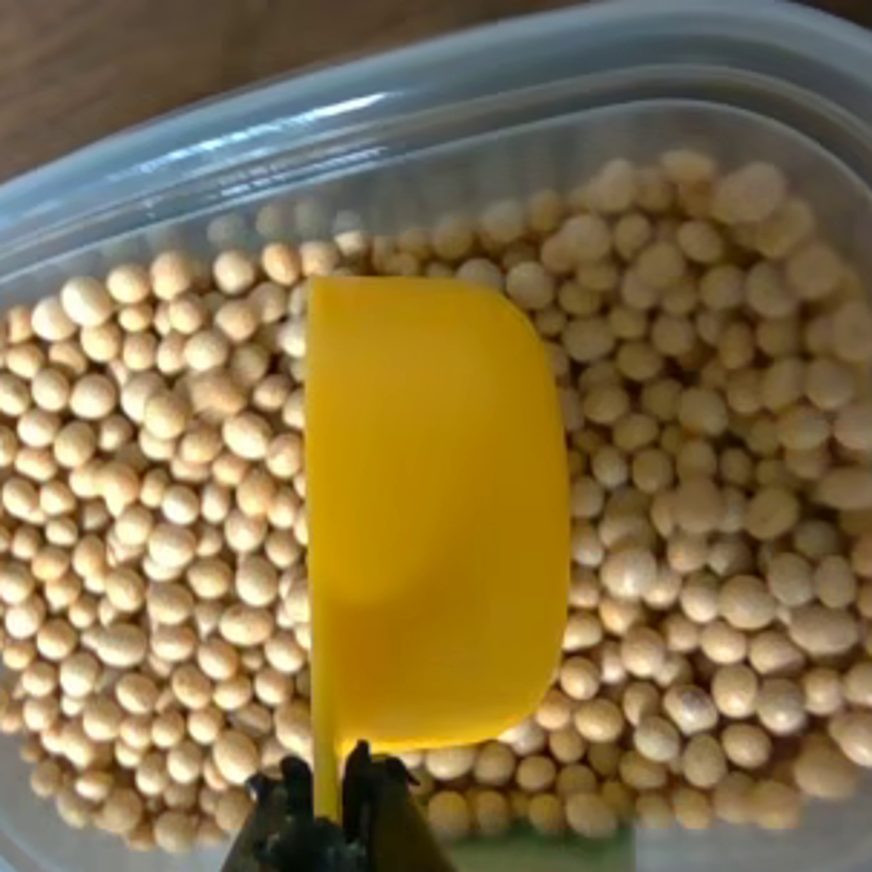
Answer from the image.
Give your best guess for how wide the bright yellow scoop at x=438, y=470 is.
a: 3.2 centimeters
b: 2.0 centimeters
a
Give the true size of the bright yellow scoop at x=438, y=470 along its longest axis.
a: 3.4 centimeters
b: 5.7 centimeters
b
